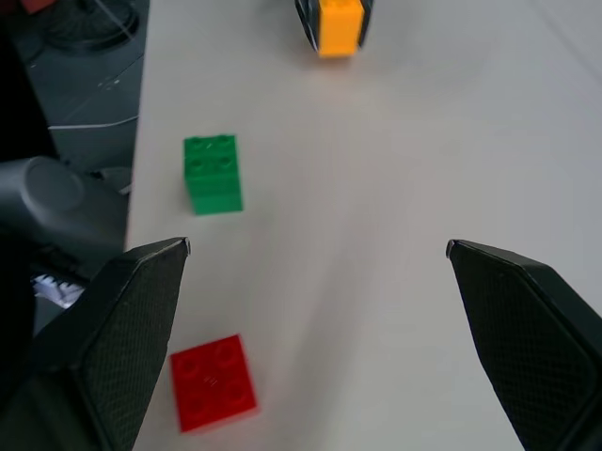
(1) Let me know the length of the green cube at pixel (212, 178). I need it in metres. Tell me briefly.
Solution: The length of the green cube at pixel (212, 178) is about 0.046 metres.
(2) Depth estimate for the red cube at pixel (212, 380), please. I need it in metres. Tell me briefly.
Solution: The red cube at pixel (212, 380) has a depth from the camera of 0.149 metres.
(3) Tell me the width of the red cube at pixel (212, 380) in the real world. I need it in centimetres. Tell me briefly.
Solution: To fit around the red cube at pixel (212, 380), the fingers should spread 2.9 centimetres.
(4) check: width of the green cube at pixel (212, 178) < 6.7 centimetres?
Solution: Yes
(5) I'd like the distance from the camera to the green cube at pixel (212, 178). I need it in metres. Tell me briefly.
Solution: The estimated depth of the green cube at pixel (212, 178) from the camera is 0.207 metres.
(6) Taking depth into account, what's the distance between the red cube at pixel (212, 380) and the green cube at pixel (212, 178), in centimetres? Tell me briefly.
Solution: The red cube at pixel (212, 380) and the green cube at pixel (212, 178) are 10.6 centimetres apart.
